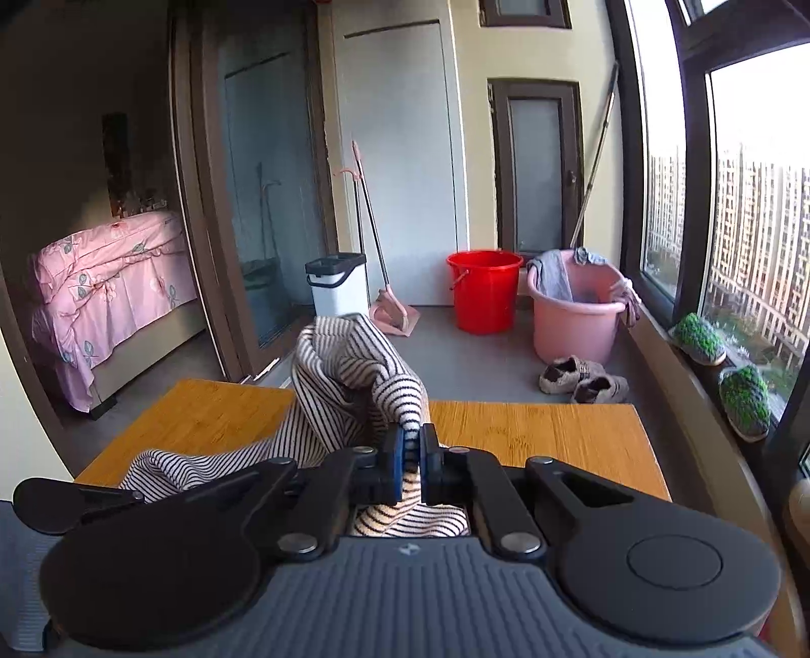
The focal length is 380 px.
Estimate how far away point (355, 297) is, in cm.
154.4
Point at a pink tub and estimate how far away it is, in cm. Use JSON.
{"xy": [566, 327], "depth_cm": 126.3}
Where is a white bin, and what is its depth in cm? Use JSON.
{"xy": [335, 277], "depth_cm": 142.0}
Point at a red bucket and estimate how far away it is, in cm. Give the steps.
Location: (485, 277)
Edges: (453, 294), (516, 288)
Apparent span = √((516 − 453)² + (294 − 288)²) = 63 px
Real span ≈ 27.7 cm
Depth = focal length × real span / apparent span = 380 × 27.7 / 63 = 167.1 cm
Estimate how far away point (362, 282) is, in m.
1.568
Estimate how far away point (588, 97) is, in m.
1.342
